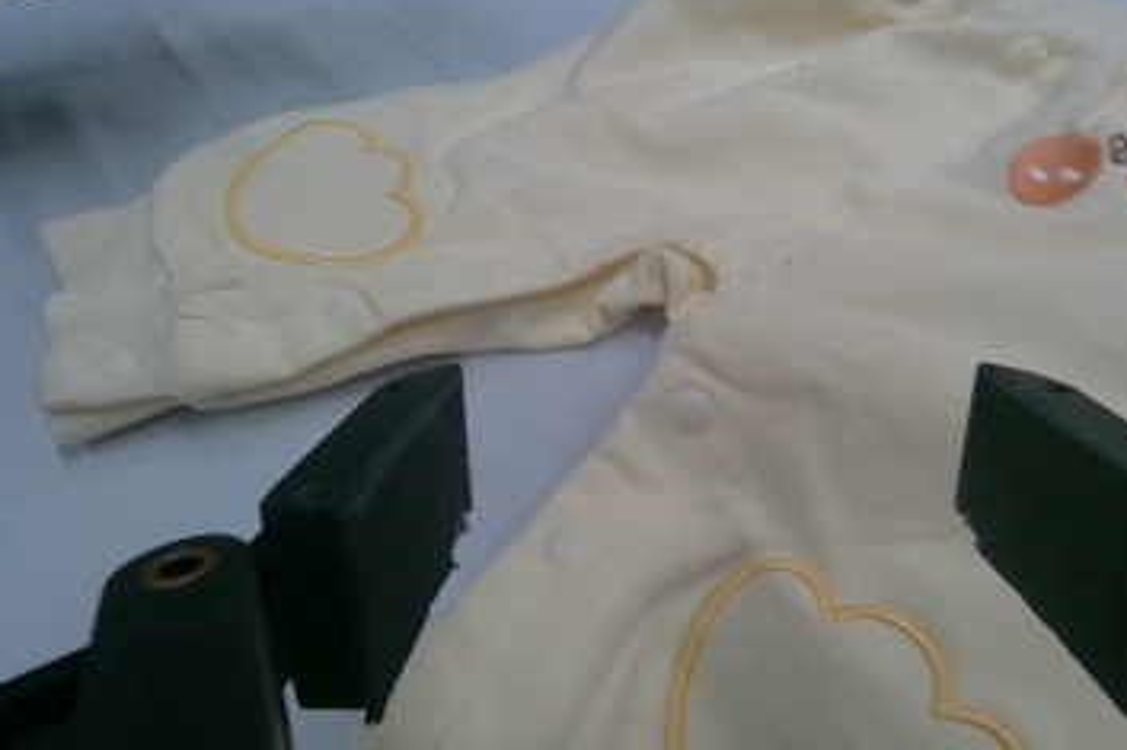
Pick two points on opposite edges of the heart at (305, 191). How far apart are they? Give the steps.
Physical size ≈ 5.5 cm
Endpoints: (231, 191), (410, 191)
Size in pixels = 410 - 231 = 179 px
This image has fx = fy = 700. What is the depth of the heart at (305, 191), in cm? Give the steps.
Depth = focal length * physical size / size in pixels = 700 * 5.5 / 179 = 21.5 cm
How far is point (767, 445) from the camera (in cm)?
15.6
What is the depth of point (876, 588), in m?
0.145
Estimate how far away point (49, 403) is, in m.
0.180
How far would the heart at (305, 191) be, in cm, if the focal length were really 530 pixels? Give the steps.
Depth = focal length * physical size / size in pixels = 530 * 5.5 / 179 = 16.3 cm
